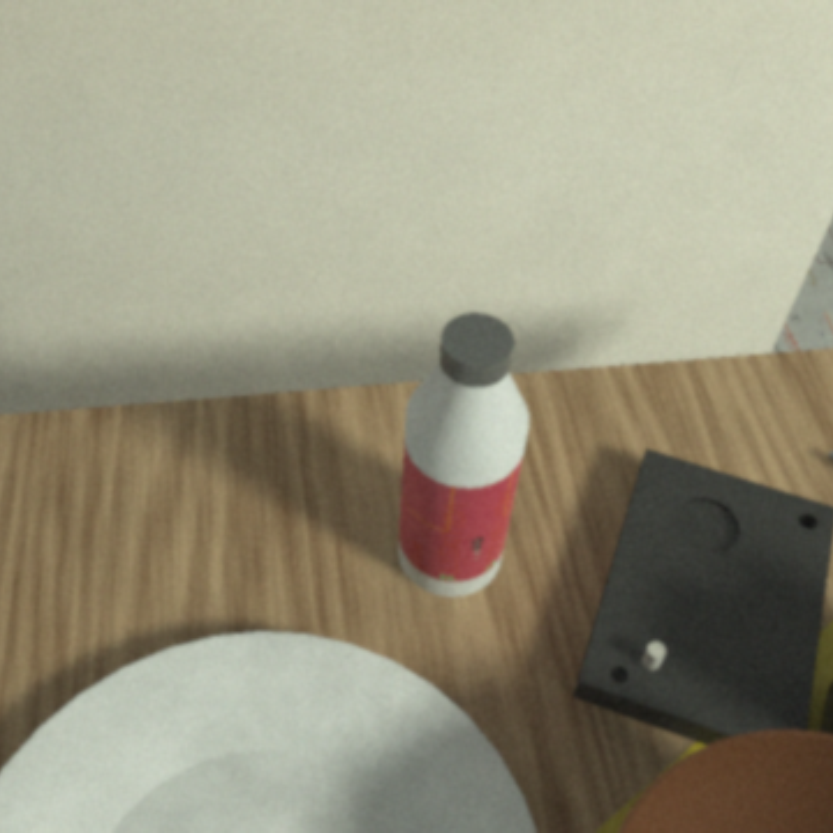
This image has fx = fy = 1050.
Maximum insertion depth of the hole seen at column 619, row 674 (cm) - 0.5 centimetres
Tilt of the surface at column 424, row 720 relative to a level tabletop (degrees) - 12 deg
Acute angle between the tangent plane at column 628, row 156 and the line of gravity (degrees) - 0 deg
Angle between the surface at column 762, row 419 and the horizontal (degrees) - 0 deg
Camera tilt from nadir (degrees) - 39 deg
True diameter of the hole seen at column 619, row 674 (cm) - 0.9 centimetres
